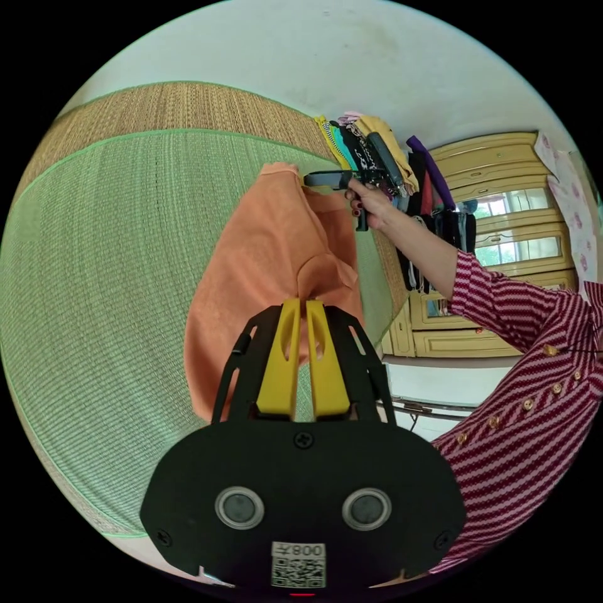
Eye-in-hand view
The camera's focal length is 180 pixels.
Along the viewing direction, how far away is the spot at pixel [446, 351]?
The depth is 1.155 meters.
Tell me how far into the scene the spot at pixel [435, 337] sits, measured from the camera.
Depth: 1.172 meters.
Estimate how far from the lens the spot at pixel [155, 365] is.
It's roughly 0.166 meters from the lens.
